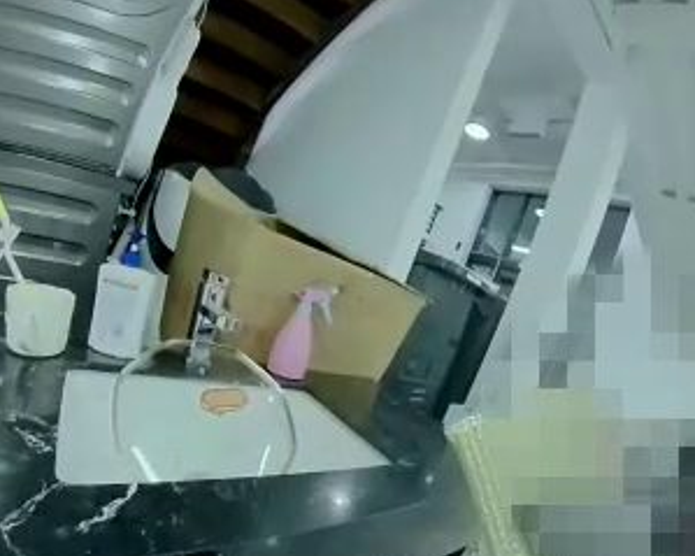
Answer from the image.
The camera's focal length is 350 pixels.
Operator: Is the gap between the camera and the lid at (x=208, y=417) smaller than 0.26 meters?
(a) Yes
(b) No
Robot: (b) No
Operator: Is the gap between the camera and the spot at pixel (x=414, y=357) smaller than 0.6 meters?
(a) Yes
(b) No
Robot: (b) No
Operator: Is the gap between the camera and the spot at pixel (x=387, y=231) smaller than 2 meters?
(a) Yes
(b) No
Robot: (a) Yes
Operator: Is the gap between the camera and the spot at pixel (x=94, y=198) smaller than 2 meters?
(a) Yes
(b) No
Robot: (a) Yes
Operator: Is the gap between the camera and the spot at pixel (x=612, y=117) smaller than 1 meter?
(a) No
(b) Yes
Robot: (a) No
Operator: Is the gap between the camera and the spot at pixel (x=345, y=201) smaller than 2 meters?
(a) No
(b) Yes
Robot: (b) Yes
